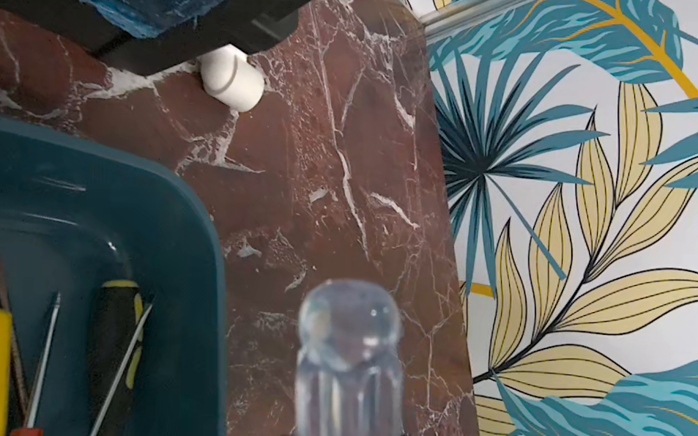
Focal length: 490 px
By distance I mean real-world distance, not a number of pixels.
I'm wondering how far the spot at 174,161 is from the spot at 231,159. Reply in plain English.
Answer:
The actual distance between the spot at 231,159 and the spot at 174,161 is close to 5.4 cm.
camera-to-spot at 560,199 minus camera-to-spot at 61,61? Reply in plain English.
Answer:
The extra depth of the spot at 560,199 over the spot at 61,61 is 48.3 cm.
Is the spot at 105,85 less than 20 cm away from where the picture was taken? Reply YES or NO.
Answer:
NO.
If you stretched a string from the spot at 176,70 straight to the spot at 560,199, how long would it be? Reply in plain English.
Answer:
The spot at 560,199 lies at a distance from the spot at 176,70 of about 60.8 cm.
